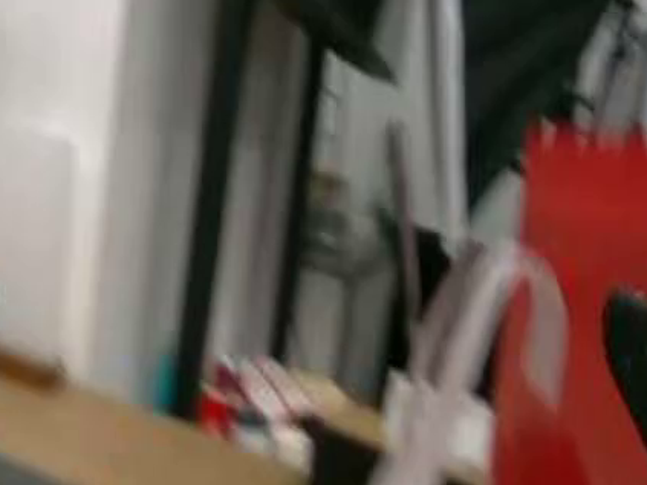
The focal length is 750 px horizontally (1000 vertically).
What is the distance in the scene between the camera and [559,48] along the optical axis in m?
1.337

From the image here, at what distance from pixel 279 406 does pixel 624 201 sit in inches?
44.13

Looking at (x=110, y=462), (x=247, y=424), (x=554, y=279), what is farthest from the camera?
(x=247, y=424)

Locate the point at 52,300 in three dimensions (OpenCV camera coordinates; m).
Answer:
(-0.324, 0.053, 0.855)

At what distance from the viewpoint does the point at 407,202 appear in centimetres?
265.0

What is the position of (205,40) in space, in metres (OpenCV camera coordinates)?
(-0.174, -0.220, 1.080)

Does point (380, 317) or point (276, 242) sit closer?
point (276, 242)

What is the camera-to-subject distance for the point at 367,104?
2702 mm

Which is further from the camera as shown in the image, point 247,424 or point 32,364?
point 247,424

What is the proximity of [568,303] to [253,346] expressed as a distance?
45.97 inches

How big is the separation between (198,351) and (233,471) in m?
0.257

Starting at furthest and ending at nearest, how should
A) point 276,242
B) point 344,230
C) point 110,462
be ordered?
1. point 344,230
2. point 276,242
3. point 110,462

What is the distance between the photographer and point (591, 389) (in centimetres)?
23.5

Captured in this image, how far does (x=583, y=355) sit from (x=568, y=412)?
16 millimetres

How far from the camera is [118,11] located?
2.800 ft

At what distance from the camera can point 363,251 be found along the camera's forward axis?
1992 mm

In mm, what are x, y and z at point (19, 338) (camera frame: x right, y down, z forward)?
(-374, 89, 871)

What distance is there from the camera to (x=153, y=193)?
1.001 metres

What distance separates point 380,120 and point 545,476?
247.2cm

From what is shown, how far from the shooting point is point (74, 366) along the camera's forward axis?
893 millimetres

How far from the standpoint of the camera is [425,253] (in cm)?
274.7

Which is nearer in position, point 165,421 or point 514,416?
point 514,416

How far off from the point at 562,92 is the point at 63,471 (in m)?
1.008
